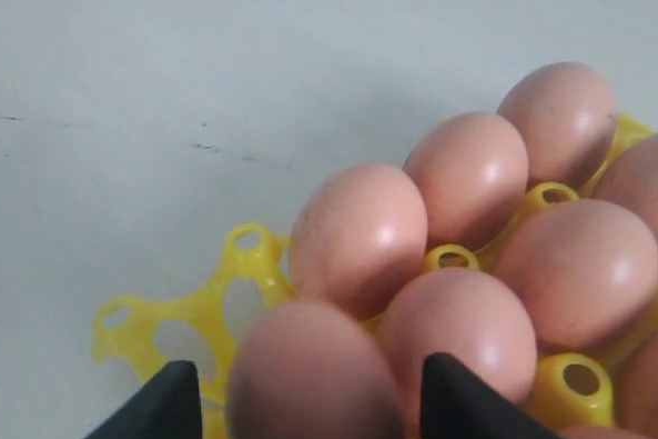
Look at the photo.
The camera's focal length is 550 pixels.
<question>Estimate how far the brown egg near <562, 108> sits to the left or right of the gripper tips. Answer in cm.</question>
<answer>Roughly 8.7 cm to the right.</answer>
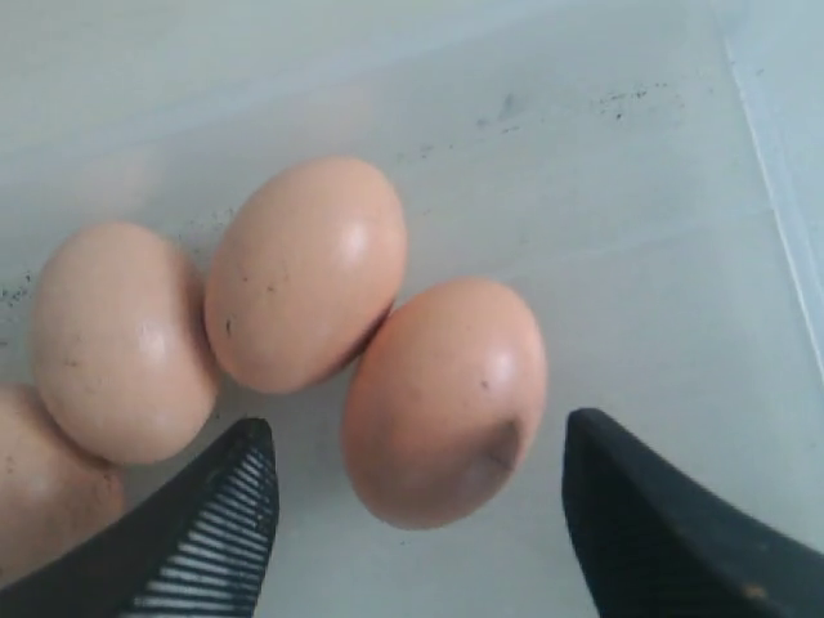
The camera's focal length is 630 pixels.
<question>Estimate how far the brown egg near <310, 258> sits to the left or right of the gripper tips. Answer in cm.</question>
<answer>Roughly 2.1 cm to the left.</answer>
